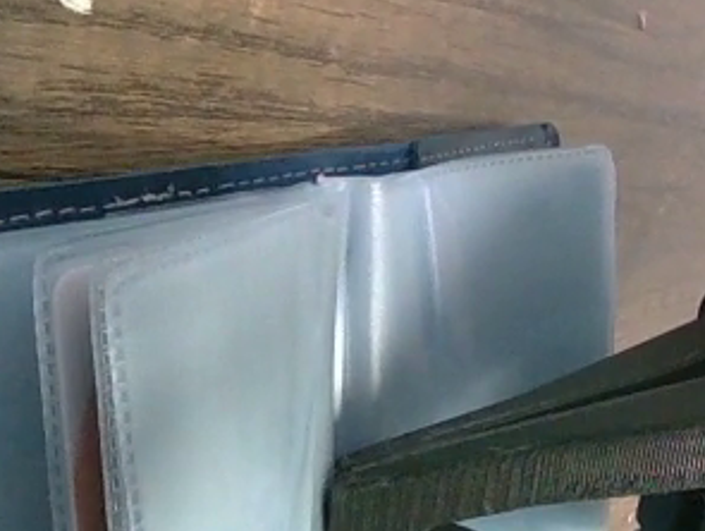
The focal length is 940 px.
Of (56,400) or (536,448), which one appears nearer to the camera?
(56,400)

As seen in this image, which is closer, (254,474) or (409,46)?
(254,474)

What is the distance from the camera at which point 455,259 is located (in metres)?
0.168

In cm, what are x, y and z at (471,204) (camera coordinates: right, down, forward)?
(2.2, -1.1, 16.9)

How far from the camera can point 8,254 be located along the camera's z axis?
0.339ft

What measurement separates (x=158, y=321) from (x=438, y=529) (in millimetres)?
59

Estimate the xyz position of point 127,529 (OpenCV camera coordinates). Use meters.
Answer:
(-0.025, 0.029, 0.103)

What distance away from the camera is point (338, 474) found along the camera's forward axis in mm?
142

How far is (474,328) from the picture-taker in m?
0.172

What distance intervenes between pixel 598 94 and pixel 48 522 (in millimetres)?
181

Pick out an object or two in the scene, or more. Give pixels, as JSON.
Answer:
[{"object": "clear leaf", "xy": [223, 422]}]

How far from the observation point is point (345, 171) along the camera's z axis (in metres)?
0.155

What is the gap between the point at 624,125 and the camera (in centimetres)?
25.6

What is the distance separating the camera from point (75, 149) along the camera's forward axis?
11.4 cm

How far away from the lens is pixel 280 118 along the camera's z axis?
143mm

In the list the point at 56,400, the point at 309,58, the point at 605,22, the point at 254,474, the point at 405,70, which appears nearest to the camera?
the point at 56,400

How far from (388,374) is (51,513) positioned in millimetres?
66
